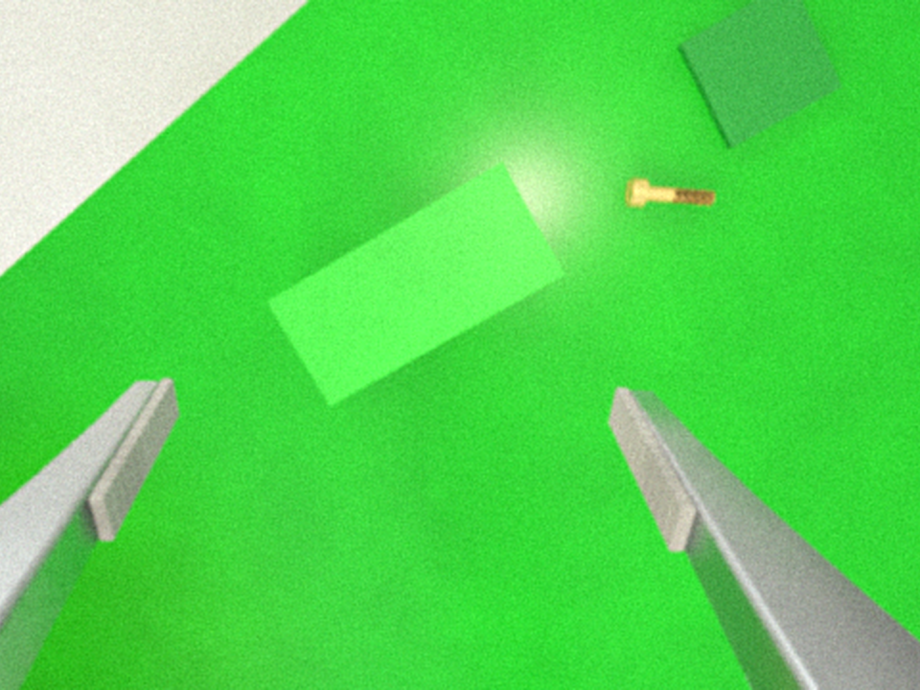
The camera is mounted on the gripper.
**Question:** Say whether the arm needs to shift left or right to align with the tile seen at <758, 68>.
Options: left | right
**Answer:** right

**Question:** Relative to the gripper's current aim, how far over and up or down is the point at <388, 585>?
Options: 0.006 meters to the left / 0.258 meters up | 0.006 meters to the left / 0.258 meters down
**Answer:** 0.006 meters to the left / 0.258 meters down

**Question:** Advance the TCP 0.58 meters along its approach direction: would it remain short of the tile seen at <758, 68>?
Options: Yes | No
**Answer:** No

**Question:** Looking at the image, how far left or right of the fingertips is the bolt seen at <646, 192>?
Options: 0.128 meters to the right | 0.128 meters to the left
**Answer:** 0.128 meters to the right

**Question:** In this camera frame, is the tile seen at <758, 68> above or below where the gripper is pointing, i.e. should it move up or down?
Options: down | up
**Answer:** up

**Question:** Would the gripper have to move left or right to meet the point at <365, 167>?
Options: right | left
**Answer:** left

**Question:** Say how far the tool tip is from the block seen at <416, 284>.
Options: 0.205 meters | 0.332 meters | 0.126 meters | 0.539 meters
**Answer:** 0.205 meters

